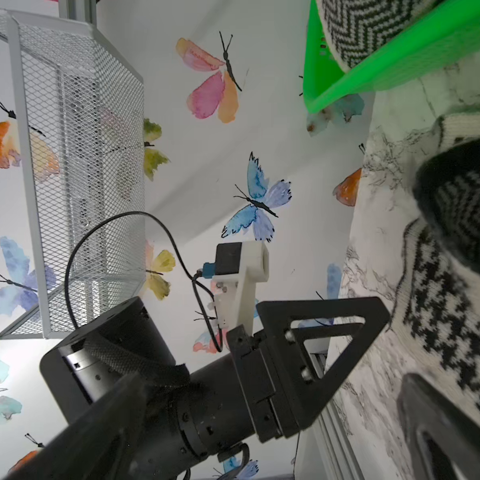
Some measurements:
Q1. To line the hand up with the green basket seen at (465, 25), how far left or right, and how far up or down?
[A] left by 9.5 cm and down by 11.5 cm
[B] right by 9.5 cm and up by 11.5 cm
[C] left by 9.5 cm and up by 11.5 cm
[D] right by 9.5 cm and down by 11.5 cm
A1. [B]

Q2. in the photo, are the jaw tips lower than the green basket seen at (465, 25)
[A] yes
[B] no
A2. [A]

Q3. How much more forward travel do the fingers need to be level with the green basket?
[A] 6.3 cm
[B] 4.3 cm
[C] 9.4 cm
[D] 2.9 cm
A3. [C]

